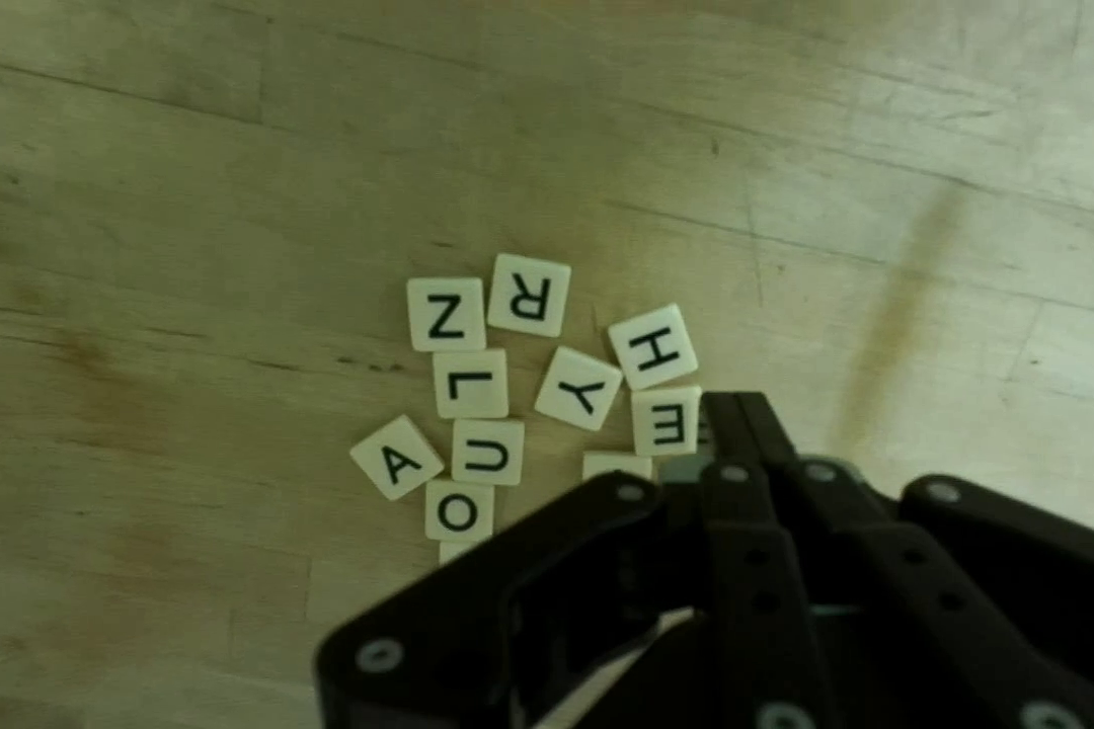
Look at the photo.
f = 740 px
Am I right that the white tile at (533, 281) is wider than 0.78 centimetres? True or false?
True.

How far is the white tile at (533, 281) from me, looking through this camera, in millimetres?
Approximately 184 millimetres.

